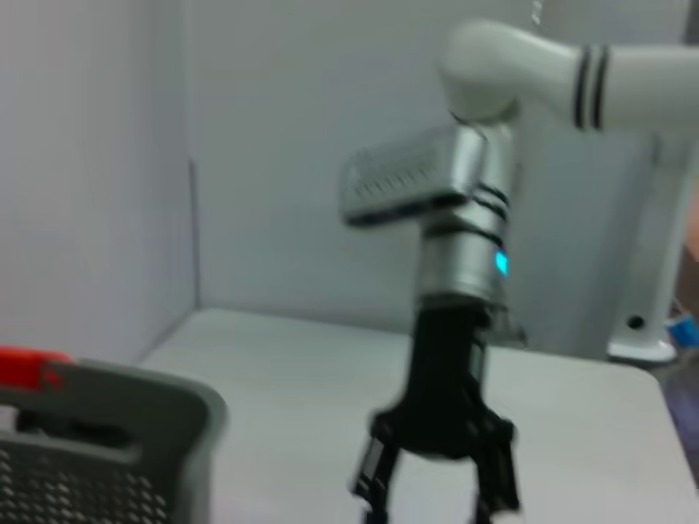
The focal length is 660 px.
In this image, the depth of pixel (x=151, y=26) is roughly 28.2 in.
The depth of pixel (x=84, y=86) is 24.2 in.
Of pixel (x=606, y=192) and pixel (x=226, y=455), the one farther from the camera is pixel (x=606, y=192).
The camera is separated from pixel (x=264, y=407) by 27.4 in.
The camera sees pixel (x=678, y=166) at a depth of 31.7 in.
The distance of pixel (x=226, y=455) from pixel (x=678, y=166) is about 24.4 in.
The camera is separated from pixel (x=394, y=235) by 33.5 in.
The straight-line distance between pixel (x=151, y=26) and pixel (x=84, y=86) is 5.5 in.
